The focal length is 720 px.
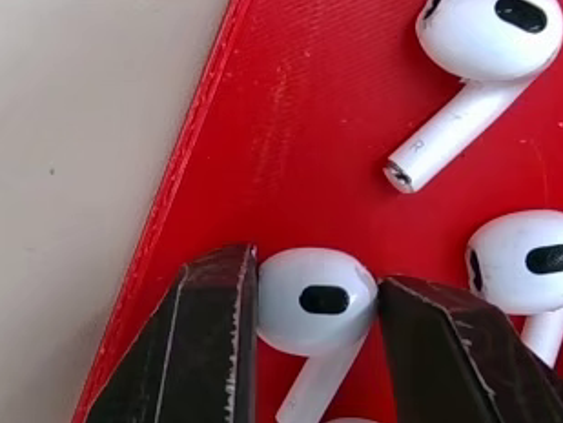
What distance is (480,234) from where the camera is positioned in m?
0.107

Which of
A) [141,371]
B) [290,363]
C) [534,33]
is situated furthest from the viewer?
[290,363]

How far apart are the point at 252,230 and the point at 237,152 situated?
0.038 feet

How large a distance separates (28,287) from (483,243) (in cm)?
6.6

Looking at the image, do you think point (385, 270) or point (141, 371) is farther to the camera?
point (385, 270)

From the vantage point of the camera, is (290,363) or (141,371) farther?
(290,363)

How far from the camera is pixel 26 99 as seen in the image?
9.6cm

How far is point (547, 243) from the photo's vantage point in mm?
101

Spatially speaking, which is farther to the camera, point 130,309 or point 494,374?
point 130,309

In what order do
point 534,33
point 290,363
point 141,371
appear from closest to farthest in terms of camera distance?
point 141,371, point 534,33, point 290,363

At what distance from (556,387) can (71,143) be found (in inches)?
2.68

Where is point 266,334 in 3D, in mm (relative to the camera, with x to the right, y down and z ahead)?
(-2, 17, 99)

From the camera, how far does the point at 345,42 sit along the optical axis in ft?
0.324

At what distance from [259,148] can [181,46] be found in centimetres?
1.7

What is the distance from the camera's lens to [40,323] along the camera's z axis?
4.10 inches

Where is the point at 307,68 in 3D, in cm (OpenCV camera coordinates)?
(0.3, -1.9, 9.9)

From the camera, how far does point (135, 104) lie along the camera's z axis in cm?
9.9

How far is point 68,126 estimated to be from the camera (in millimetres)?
98

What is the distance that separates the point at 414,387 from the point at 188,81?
1.98 inches

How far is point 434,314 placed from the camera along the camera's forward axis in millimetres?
82

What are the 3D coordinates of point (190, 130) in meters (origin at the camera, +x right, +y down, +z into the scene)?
(-0.012, -0.011, 0.098)

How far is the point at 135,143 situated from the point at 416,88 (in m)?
0.040

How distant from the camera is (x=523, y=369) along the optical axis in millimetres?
72
